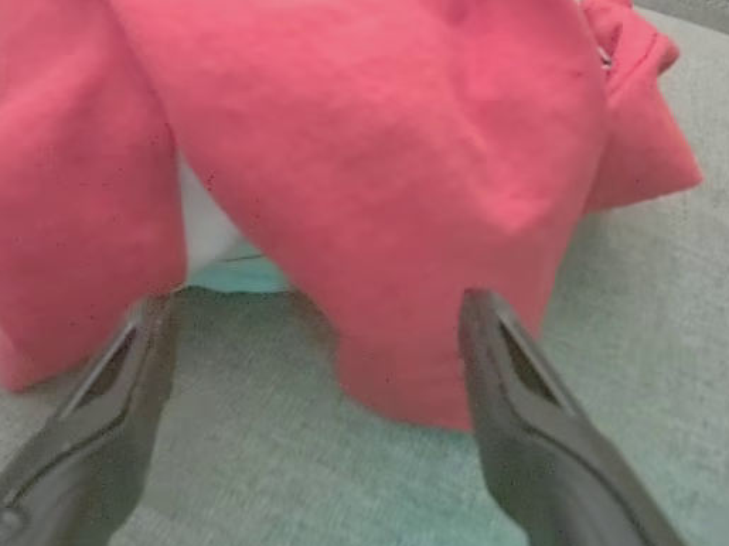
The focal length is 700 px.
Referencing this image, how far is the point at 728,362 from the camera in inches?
6.77

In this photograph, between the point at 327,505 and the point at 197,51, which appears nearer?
the point at 197,51

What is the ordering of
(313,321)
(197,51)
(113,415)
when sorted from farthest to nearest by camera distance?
(313,321)
(197,51)
(113,415)

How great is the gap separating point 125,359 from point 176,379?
0.056 meters

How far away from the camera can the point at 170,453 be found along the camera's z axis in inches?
5.34

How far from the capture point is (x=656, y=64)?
0.535 ft

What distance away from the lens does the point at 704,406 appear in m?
0.162

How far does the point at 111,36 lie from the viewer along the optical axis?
11.8 cm

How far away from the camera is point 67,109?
112mm

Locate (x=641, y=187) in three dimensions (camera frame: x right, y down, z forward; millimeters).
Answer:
(62, -19, 162)

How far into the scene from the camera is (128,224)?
119mm

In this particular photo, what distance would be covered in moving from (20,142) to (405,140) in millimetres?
64

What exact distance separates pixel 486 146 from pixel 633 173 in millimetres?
49

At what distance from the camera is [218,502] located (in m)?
0.131

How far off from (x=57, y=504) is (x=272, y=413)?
0.076 metres

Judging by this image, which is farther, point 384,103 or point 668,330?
point 668,330

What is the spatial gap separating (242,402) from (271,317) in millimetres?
22

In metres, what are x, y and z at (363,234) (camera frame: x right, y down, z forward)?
(0.000, -0.007, 0.120)

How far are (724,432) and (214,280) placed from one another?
0.381 ft

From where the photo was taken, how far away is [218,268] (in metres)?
0.147

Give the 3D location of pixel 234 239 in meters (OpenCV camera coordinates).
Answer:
(-0.025, -0.006, 0.132)

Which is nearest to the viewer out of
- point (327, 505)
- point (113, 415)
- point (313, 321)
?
point (113, 415)

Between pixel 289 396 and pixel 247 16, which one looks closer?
pixel 247 16
